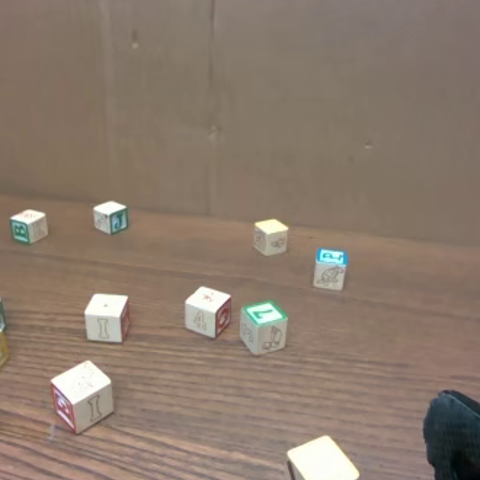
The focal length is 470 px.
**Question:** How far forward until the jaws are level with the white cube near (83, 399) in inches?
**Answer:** 6.4 in

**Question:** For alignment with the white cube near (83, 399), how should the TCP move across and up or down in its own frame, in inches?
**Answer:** left 3.1 in, down 5.9 in

